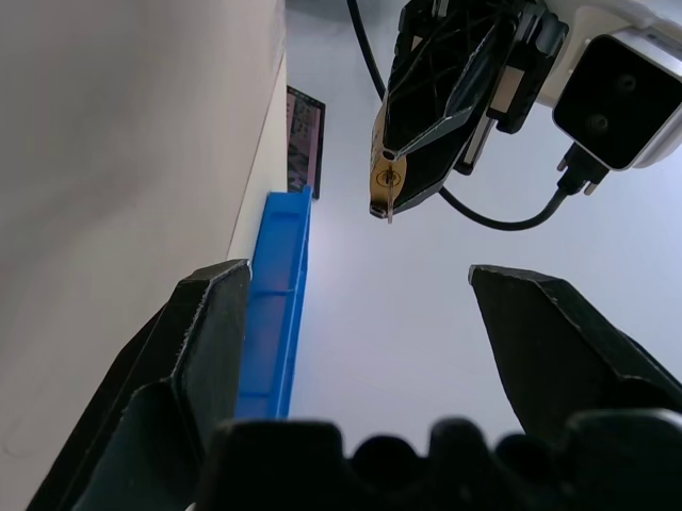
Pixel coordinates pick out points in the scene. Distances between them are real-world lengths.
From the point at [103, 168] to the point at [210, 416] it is 117 millimetres.
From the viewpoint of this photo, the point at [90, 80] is 135 millimetres away.
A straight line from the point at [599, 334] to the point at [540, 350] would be 12 millimetres long.
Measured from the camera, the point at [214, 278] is 78 millimetres away.
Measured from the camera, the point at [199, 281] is 76 millimetres away.
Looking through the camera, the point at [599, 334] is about 64 millimetres away.
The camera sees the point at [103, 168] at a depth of 148 millimetres.
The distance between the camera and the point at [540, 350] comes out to 74 millimetres.
